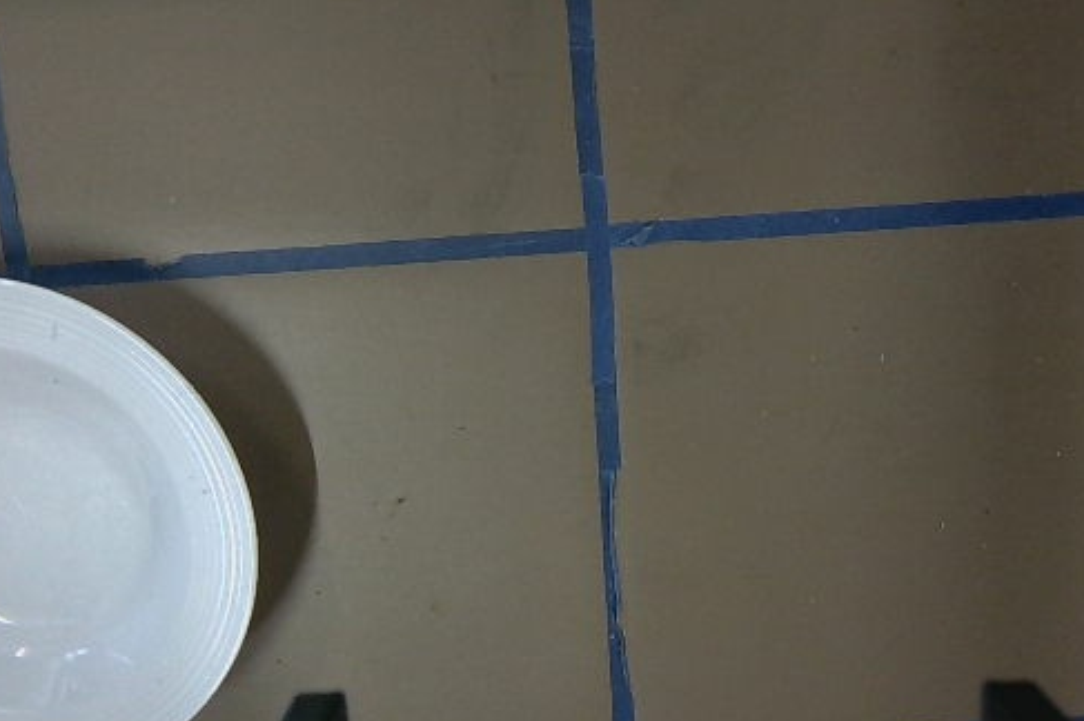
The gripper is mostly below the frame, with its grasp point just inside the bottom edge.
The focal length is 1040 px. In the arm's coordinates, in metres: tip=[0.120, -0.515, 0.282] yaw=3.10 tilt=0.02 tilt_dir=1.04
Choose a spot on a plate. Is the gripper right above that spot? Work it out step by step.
Plate: pixel (58, 524)
Going straight down, the gripper lands at: (618, 381)
Gap right in the image ~ -0.249 m
Gap up in the image ~ -0.057 m
Image right, in the arm's axes = (cos(yaw), sin(yaw)) = (cos(3.10), sin(3.10)) = (-0.999, 0.042)
Image up, in the arm's axes = (-sin(yaw), cos(yaw)) = (-0.042, -0.999)
Move = gap right * image right + gap up * image up = -0.249 * (-0.999, 0.042) + (-0.057) * (-0.042, -0.999) = (0.251, 0.046) m
New position = tip + move = (0.120, -0.515) + (0.251, 0.046) = (0.371, -0.469) m
Distance to move = sqrt(0.251**2 + 0.046**2) = 0.255 m
Lined up (within 0.02 m)? 0.255 >= 0.02, so no
